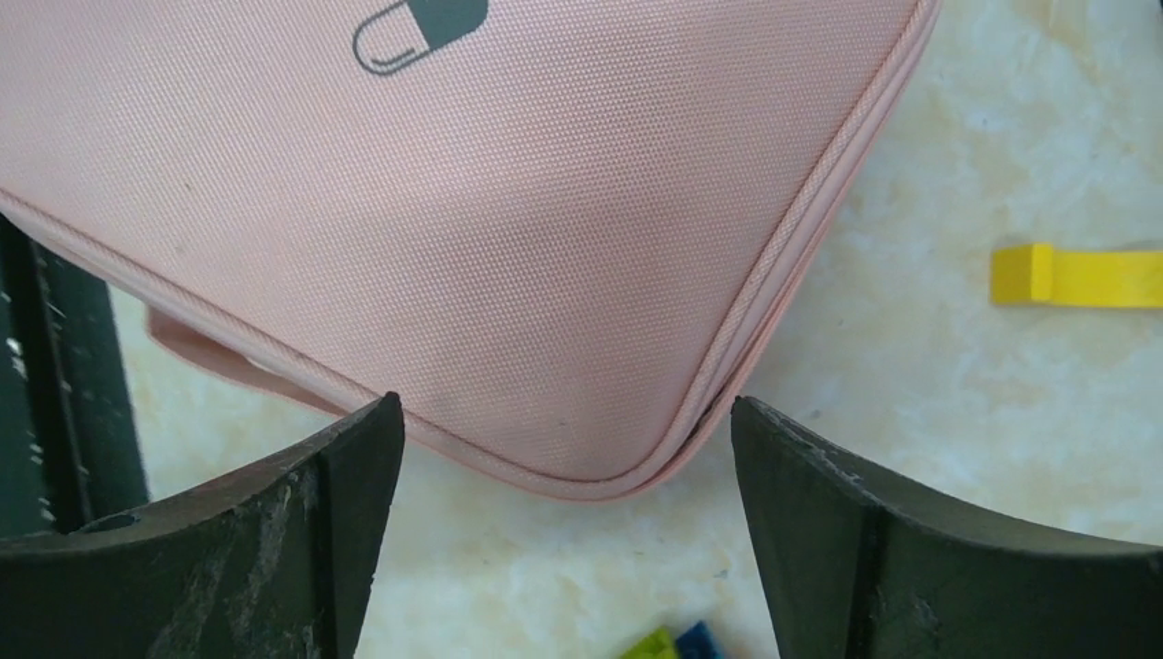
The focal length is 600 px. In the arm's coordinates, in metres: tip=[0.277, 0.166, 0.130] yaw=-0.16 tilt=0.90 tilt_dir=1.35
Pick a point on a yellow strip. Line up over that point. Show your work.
Yellow strip: at (1104, 280)
Going straight down, the gripper lands at: (561, 406)
Offset right in the image ≈ 0.250 m
Offset up in the image ≈ 0.047 m
Image right, in the arm's axes = (cos(yaw), sin(yaw)) = (cos(-0.16), sin(-0.16)) = (0.987, -0.159)
Image up, in the arm's axes = (-sin(yaw), cos(yaw)) = (0.159, 0.987)
Move = offset right × image right + offset up × image up = 0.250 × (0.987, -0.159) + 0.047 × (0.159, 0.987) = (0.254, 0.007) m
Target = tip + move = (0.277, 0.166) + (0.254, 0.007) = (0.531, 0.173) m
Length of the move = √(0.254² + 0.007²) = 0.254 m
Lined up to begin with (within 0.02 m)? 0.254 ≥ 0.02, so no
